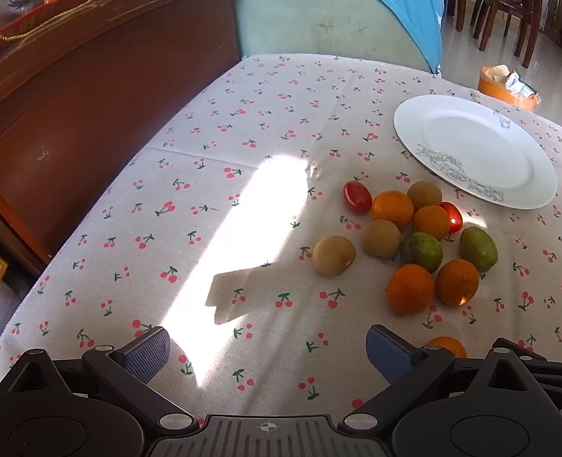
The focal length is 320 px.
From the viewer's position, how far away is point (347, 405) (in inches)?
6.31

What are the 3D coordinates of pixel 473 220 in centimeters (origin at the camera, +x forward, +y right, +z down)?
(24.2, 17.0, -1.0)

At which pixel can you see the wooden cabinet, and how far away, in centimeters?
(78, 100), 23.6 centimeters

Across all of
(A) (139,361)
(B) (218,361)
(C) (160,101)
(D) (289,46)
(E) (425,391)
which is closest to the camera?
(E) (425,391)

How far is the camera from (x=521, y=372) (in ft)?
0.219

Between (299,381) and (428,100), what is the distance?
1.190 ft

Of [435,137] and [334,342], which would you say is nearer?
[334,342]

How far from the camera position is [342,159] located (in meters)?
0.293

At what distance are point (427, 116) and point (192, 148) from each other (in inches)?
10.78

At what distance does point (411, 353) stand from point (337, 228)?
0.153 metres

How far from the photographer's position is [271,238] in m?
0.239

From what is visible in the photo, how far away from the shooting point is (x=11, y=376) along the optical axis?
0.193 ft

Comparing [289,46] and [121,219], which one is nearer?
[121,219]

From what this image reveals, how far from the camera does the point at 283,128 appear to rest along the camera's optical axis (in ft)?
1.080

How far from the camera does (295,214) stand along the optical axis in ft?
0.829

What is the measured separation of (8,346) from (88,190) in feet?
0.567

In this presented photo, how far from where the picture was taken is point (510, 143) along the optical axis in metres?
0.309

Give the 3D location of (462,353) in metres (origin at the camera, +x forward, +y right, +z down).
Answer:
(0.147, 0.104, 0.068)
